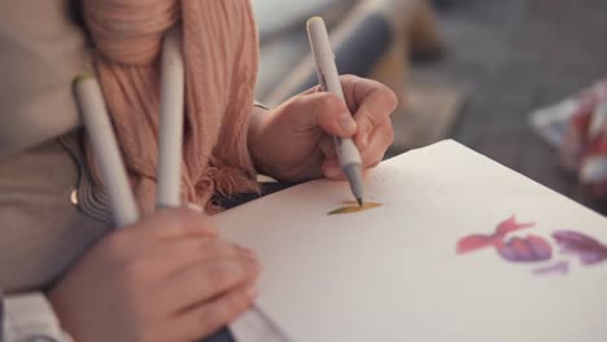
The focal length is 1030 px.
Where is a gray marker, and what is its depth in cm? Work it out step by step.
Position in the image: (335, 87)
Endpoints: (314, 17), (361, 205)
Size in the image = √((361 − 314)² + (205 − 17)²) = 194 px
Actual size ≈ 14.0 cm
Distance = focal length × actual size / size in the image = 1030 × 14.0 / 194 = 74.3 cm
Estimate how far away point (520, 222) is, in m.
0.692
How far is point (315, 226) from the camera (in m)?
0.699
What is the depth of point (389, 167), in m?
0.767
